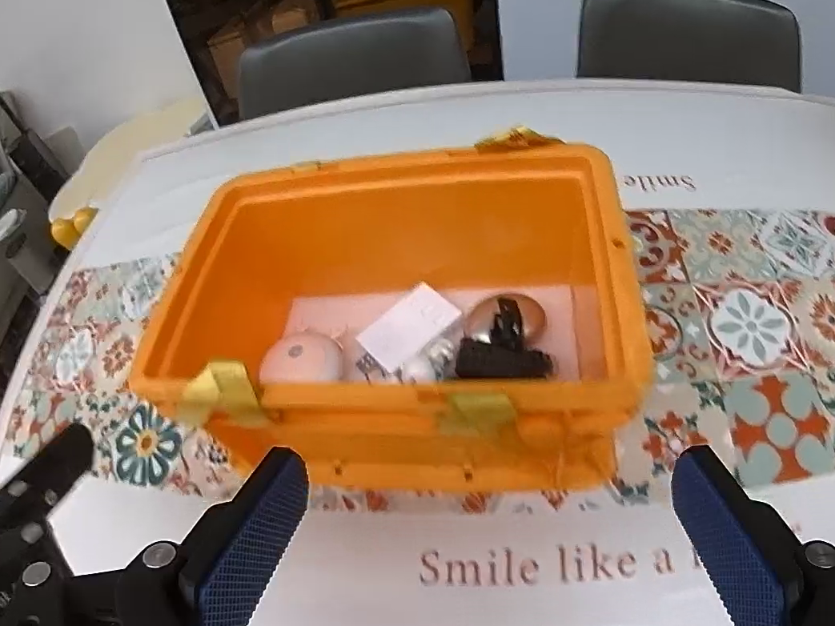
Could you tell me how long the white card is in the real world? Round it. Answer: 3 inches end to end.
i need the depth for the orange plastic crate
Round it. Answer: The orange plastic crate sits about 14 inches away.
